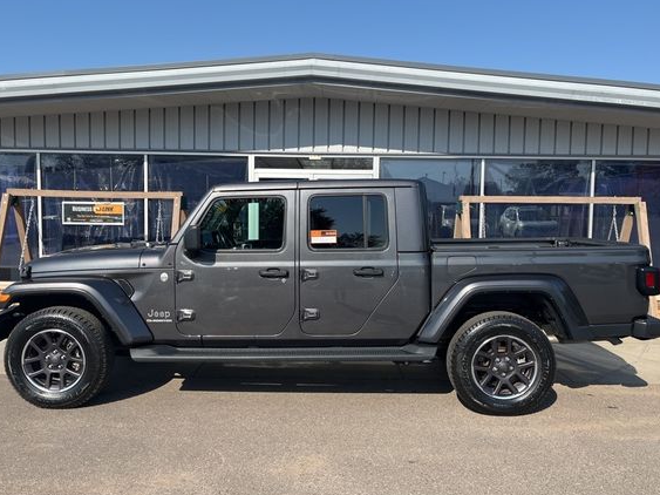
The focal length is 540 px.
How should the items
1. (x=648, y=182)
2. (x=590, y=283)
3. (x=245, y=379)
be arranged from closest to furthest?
1. (x=590, y=283)
2. (x=245, y=379)
3. (x=648, y=182)

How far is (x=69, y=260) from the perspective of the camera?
4615 millimetres

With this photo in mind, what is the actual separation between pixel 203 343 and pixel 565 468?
9.41 ft

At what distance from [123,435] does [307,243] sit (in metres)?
2.01

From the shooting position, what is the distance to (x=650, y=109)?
7.46 metres

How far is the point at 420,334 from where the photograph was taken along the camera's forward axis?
445 cm

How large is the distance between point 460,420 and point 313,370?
5.91ft

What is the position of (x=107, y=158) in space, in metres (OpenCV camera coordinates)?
(-3.67, -1.46, 8.84)

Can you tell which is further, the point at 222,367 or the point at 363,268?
the point at 222,367

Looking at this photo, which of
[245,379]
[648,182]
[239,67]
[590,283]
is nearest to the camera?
[590,283]

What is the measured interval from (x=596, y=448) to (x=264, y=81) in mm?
6023

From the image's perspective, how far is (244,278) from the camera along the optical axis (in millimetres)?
4469

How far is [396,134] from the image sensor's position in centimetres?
869

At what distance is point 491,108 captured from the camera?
824 cm

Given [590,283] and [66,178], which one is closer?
[590,283]

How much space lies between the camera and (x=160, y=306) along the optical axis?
4.49 meters

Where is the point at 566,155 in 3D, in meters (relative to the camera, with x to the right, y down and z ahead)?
(3.83, -1.49, 8.74)

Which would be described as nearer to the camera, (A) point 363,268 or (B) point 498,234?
(A) point 363,268

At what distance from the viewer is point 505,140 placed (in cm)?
870

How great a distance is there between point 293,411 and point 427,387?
138cm

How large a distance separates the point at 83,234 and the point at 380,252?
6385 mm

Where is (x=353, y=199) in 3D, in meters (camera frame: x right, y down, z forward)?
(0.20, -0.41, 4.61)

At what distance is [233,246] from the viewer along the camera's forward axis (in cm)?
461
